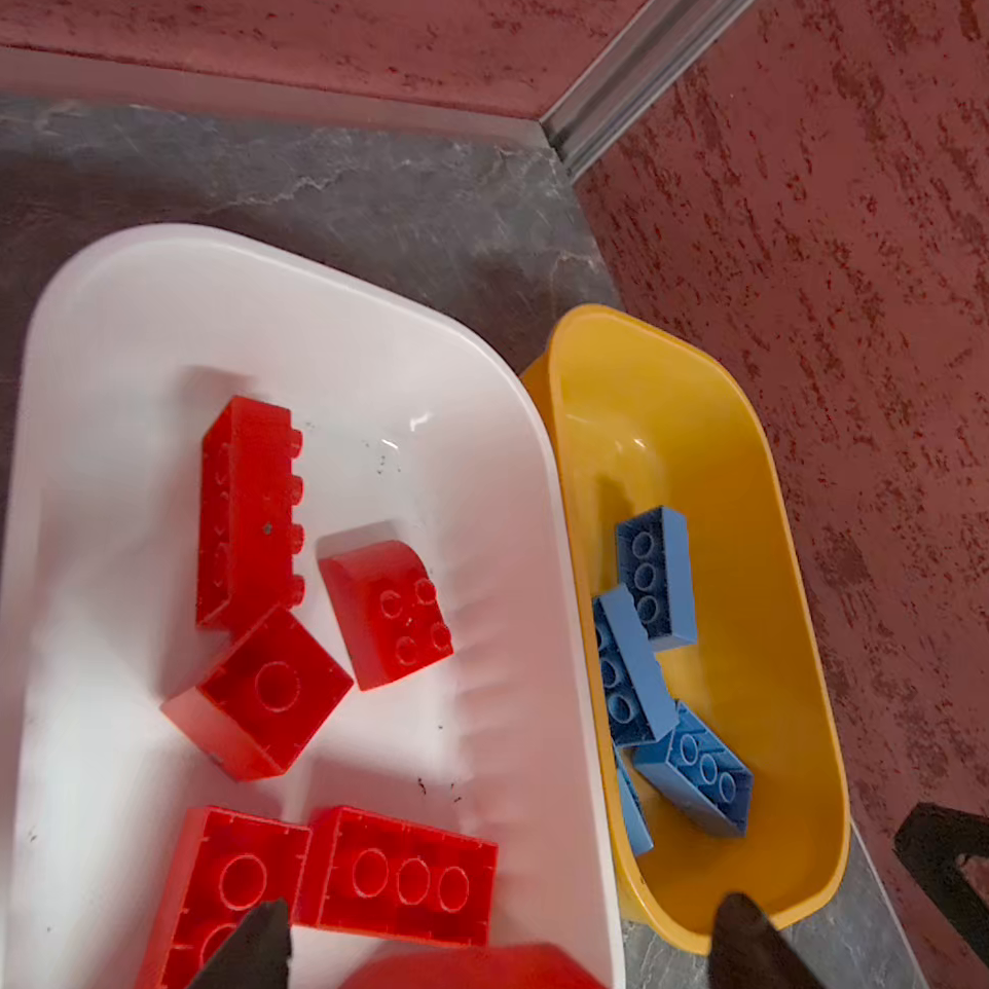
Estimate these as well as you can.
Q: Going sideways from the left border of the picture to the blue brick seen at (655, 564), would the path cross the red lego seen at (380, 590)'s horizontal position?
A: Yes.
Q: Sideways bump of the blue brick seen at (655, 564) with the gripper: trailing edge is left or right, camera view?
A: Left.
